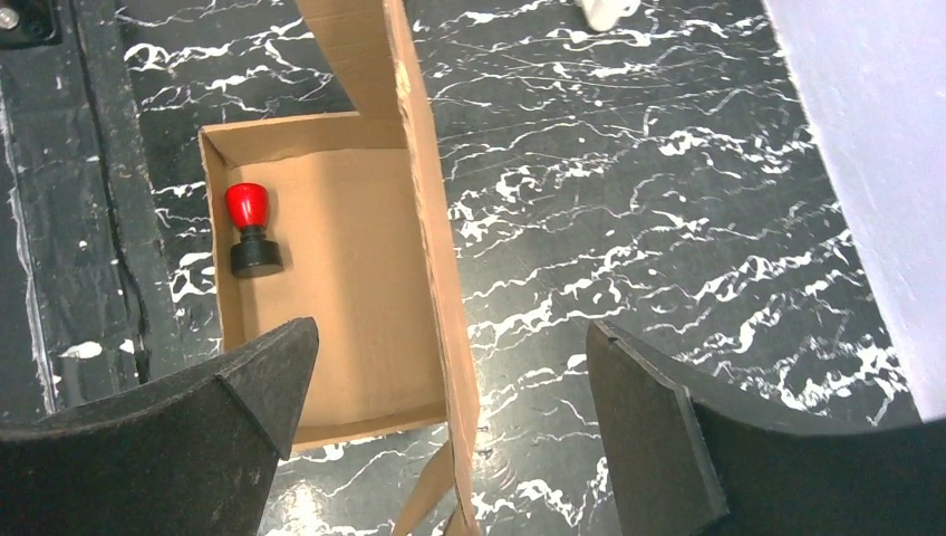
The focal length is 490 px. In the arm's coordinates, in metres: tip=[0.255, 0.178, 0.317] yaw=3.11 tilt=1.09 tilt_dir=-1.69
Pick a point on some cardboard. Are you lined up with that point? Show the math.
Cardboard: pixel (346, 166)
Where the gripper would land, going straight down: (402, 362)
Gap right in the picture: about -0.058 m
Gap up in the picture: about 0.181 m
Picture right, in the arm's axes = (cos(yaw), sin(yaw)) = (cos(3.11), sin(3.11)) = (-1.000, 0.032)
Picture up, in the arm's axes = (-sin(yaw), cos(yaw)) = (-0.032, -1.000)
Move = gap right * picture right + gap up * picture up = -0.058 * (-1.000, 0.032) + 0.181 * (-0.032, -1.000) = (0.052, -0.183) m
New position = tip + move = (0.255, 0.178) + (0.052, -0.183) = (0.307, -0.005) m
Length of the move = sqrt(0.052^2 + (-0.183)^2) = 0.190 m
Lined up (within 0.02 m)? 0.190 >= 0.02, so no
